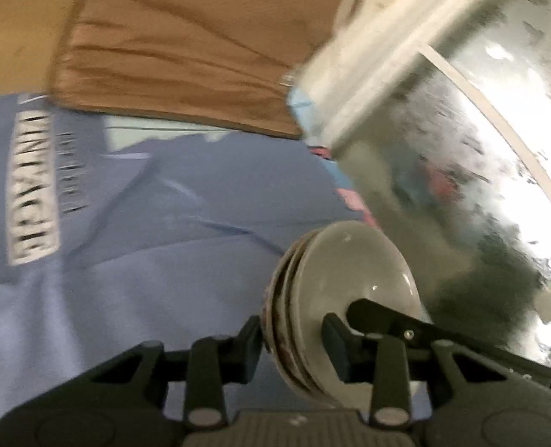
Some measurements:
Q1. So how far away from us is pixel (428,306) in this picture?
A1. 49.4 cm

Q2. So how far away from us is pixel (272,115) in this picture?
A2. 44.9 cm

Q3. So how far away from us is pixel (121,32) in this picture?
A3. 27.8 cm

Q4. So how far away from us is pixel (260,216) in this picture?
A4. 28.3 cm

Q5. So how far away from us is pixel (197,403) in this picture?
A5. 6.1 cm

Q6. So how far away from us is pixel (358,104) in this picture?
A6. 54.8 cm

